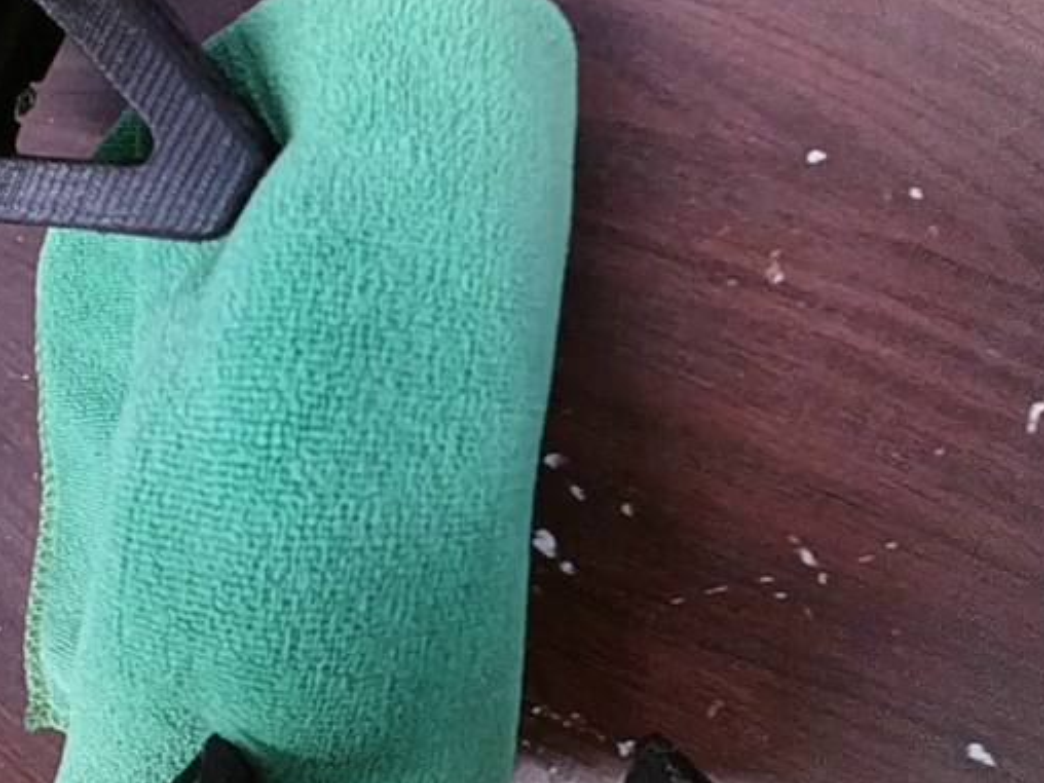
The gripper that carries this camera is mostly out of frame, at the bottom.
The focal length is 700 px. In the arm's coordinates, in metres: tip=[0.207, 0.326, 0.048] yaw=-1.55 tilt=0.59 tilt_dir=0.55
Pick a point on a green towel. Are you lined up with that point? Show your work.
Green towel: at (294, 405)
Going straight down, the gripper lands at: (436, 776)
Offset right in the image ≈ -0.012 m
Offset up in the image ≈ 0.053 m
Image right, in the arm's axes = (cos(yaw), sin(yaw)) = (cos(-1.55), sin(-1.55)) = (0.021, -1.000)
Image up, in the arm's axes = (-sin(yaw), cos(yaw)) = (1.000, 0.021)
Move = offset right × image right + offset up × image up = -0.012 × (0.021, -1.000) + 0.053 × (1.000, 0.021) = (0.053, 0.013) m
New position = tip + move = (0.207, 0.326) + (0.053, 0.013) = (0.260, 0.339) m
Distance to move = √(0.053² + 0.013²) = 0.055 m
Lined up (within 0.02 m)? 0.055 ≥ 0.02, so no
